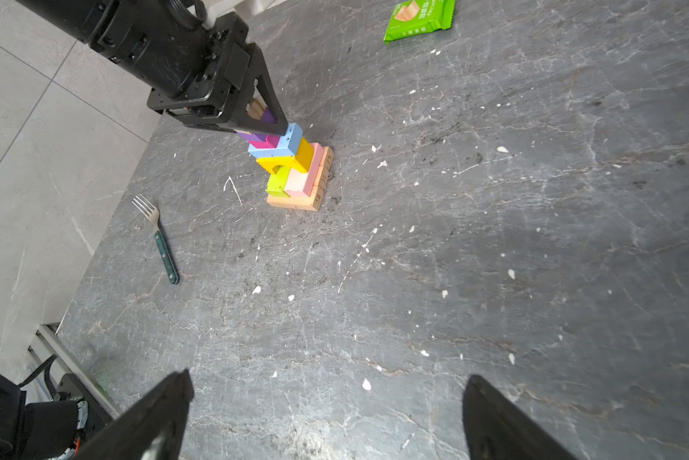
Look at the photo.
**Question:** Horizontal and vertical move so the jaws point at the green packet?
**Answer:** 121 millimetres right, 143 millimetres up

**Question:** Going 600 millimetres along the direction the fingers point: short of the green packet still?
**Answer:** No

